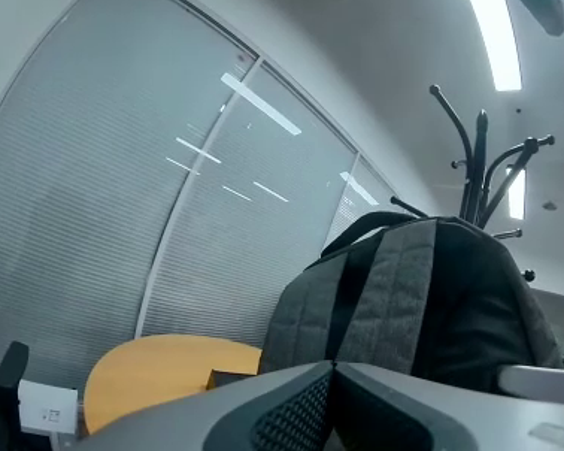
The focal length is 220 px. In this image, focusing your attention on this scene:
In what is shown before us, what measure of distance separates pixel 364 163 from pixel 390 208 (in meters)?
0.650

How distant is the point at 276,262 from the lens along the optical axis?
1.526 metres

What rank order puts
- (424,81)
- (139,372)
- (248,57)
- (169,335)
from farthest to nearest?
(424,81) → (248,57) → (169,335) → (139,372)

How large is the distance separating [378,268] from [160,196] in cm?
116.3

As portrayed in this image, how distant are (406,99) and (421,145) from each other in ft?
2.244

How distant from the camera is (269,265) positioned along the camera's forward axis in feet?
4.915

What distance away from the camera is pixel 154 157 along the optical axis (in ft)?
3.572

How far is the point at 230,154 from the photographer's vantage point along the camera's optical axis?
4.259 ft

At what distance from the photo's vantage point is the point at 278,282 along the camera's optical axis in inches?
61.07

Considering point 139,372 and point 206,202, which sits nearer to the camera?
point 139,372

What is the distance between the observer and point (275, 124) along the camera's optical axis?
4.695 feet

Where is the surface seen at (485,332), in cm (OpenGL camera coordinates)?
(17.6, -9.1, -13.2)

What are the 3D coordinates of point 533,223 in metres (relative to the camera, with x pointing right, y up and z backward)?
(3.574, 0.180, -2.035)

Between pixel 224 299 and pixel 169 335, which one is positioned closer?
pixel 169 335

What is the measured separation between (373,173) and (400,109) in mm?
839

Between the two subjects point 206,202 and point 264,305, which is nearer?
point 206,202

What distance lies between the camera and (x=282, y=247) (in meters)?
1.547

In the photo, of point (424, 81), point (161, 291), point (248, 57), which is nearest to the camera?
point (161, 291)

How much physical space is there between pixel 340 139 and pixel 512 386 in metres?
1.882

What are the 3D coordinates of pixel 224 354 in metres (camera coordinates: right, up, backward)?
(-0.290, -0.593, -0.957)

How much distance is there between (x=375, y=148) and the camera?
200.2 cm

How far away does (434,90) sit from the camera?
35.9 centimetres

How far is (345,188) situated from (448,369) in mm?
1790
